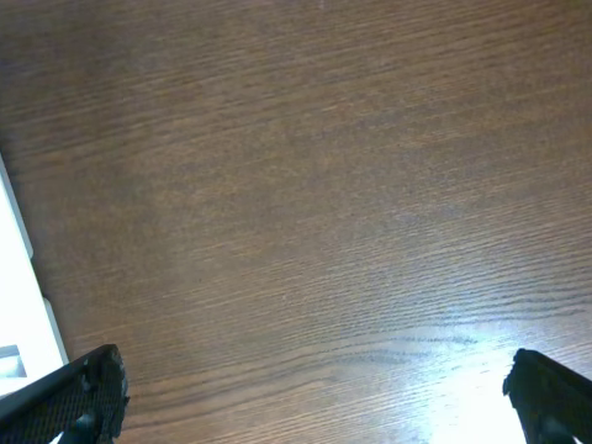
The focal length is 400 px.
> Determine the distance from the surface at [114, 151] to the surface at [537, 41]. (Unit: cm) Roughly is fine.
It's about 27 centimetres.
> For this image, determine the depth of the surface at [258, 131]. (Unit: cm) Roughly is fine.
Close to 25 centimetres.
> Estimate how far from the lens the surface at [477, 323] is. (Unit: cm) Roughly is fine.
Maybe 26 centimetres.
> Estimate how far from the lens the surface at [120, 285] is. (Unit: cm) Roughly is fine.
It's about 26 centimetres away.
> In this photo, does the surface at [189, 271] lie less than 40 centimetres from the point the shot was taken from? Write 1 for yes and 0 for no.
1
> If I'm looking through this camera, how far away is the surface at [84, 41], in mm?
It's about 249 millimetres away.
